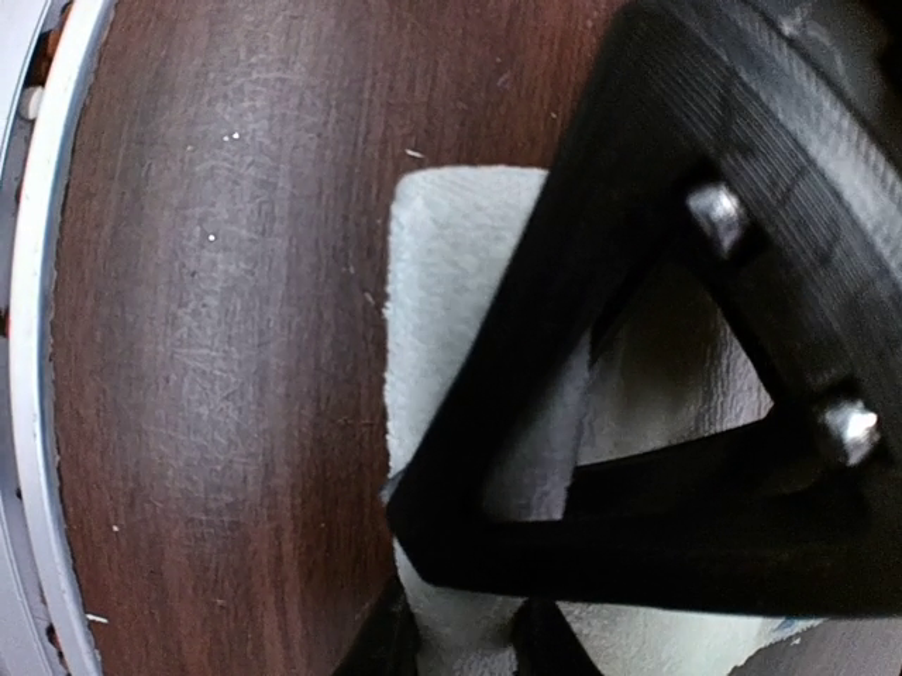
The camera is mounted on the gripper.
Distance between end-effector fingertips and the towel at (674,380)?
About 6.6 centimetres.
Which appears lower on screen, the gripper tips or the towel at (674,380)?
The gripper tips.
